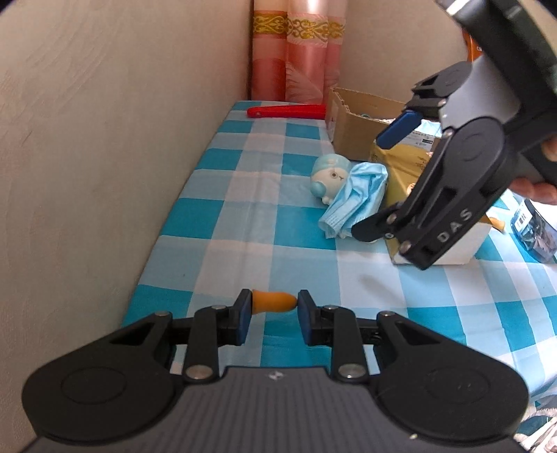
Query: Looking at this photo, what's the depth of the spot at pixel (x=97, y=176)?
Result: 0.132m.
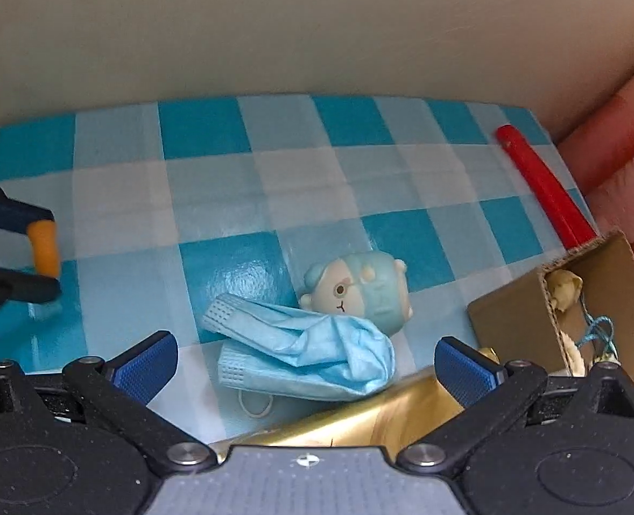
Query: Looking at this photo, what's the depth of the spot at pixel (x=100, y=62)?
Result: 0.194m.
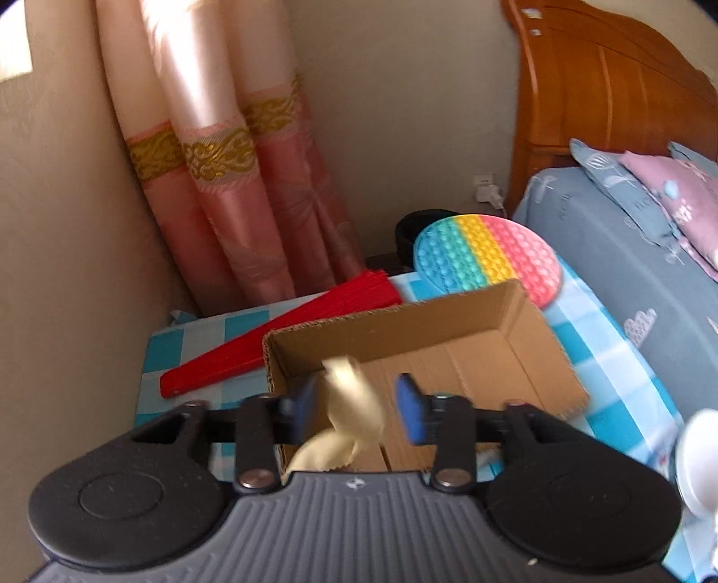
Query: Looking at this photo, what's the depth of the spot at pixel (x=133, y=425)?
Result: 0.286m.
